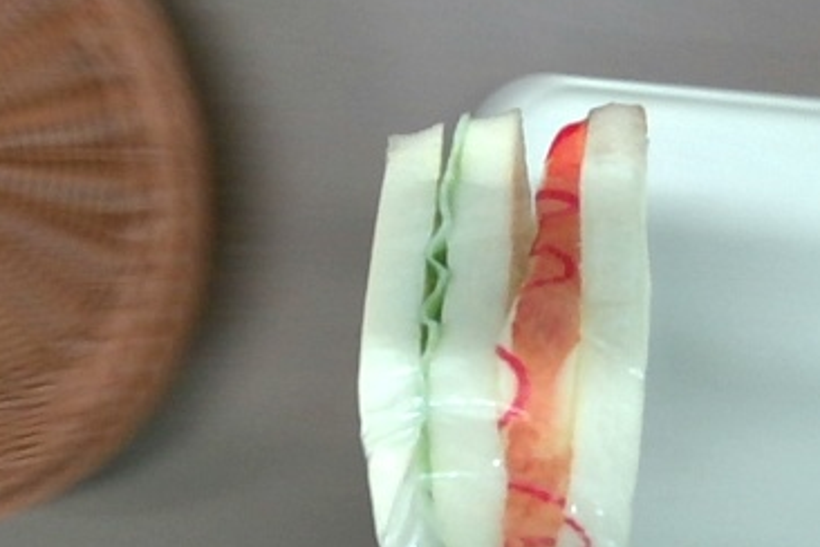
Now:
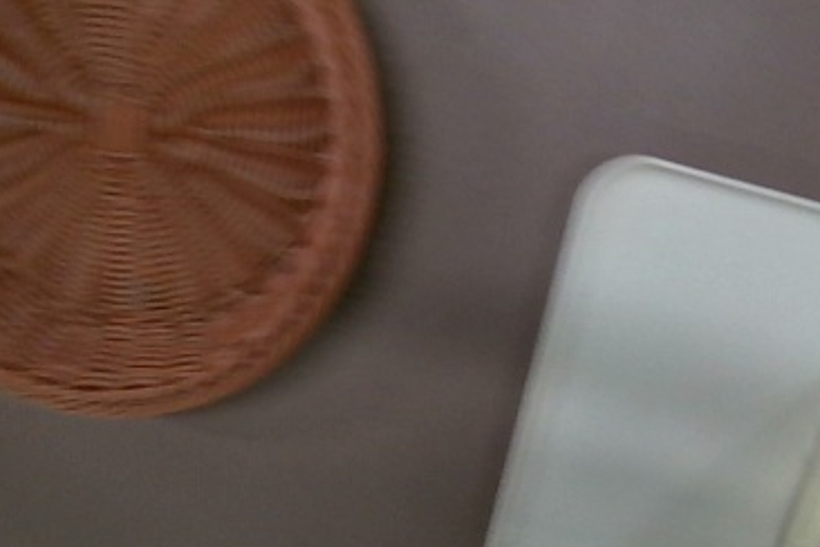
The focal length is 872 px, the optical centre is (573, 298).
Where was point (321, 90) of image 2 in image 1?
[116, 65]
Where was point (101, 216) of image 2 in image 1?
out of view
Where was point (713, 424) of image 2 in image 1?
[703, 397]
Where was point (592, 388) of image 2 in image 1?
hidden
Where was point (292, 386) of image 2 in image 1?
[177, 442]
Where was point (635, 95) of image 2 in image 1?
out of view
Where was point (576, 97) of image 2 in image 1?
[453, 14]
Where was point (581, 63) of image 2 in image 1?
out of view
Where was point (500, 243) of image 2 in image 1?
hidden
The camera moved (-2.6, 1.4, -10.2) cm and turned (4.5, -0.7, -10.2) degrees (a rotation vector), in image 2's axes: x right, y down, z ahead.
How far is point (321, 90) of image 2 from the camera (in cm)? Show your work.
In image 1: (116, 65)
Lens distortion: small
Without the rotation = (116, 65) rotated by (-4.5, 0.7, 10.2) degrees = (180, 64)
Disparity in x = 180 - 321 = -141 px
Pixels from centre = 180 - 573 = -393 px
Depth = (focal length × move right - pixels from centre × move ahead) / disparity = (872 × (-2.6) - (-393) × (-10.2)) / (-141) = (-2267.2 - 4008.6) / (-141) = -6275.8 / (-141) = 44.5 cm
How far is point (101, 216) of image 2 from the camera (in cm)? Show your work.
In image 1: out of view, so can't triangulate
Estimated depth ≈ 46.8 cm
